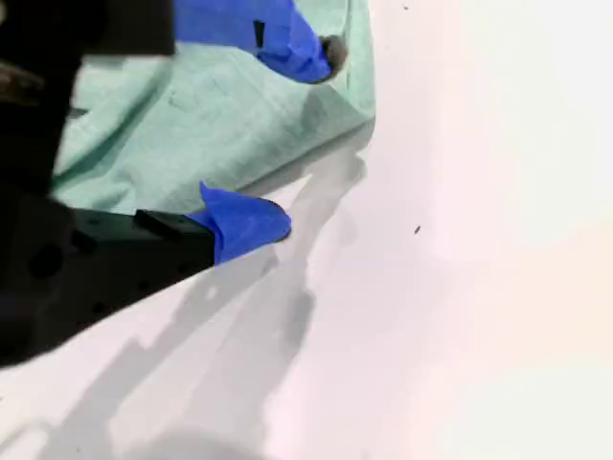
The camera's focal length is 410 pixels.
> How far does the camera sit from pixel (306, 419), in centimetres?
13.5
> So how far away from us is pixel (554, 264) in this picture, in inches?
5.3
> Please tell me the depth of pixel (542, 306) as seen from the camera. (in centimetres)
13.0
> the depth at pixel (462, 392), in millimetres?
126
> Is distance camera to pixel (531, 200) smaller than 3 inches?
no
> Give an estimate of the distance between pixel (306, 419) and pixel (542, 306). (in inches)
3.3
